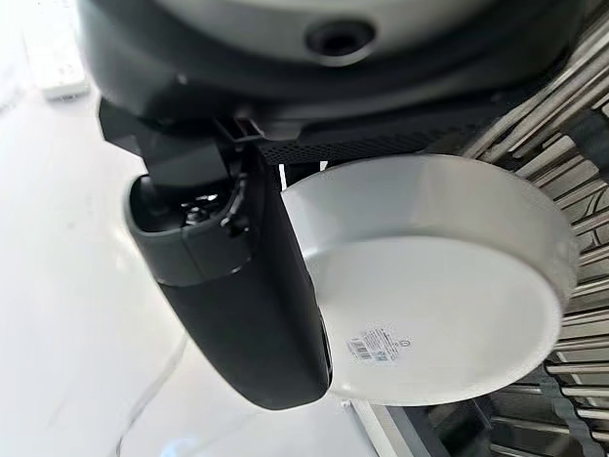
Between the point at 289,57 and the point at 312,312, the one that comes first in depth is the point at 289,57.
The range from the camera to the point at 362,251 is 11.3 cm.
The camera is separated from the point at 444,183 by 11.0 cm.
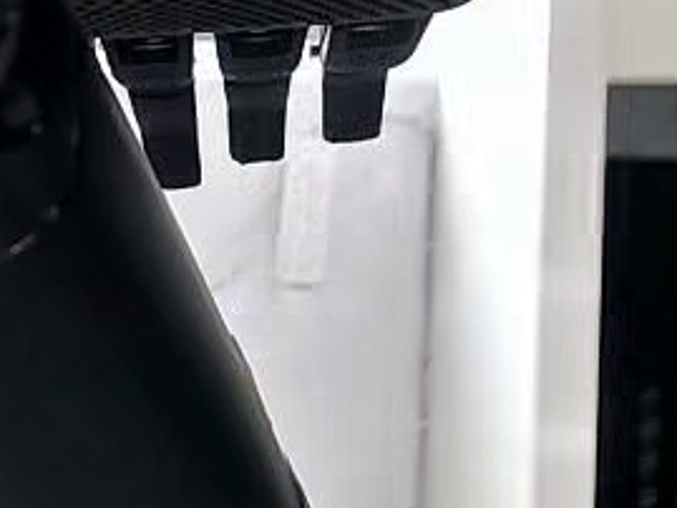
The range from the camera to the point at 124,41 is 10.1 cm.
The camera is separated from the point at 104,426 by 6.3 cm.
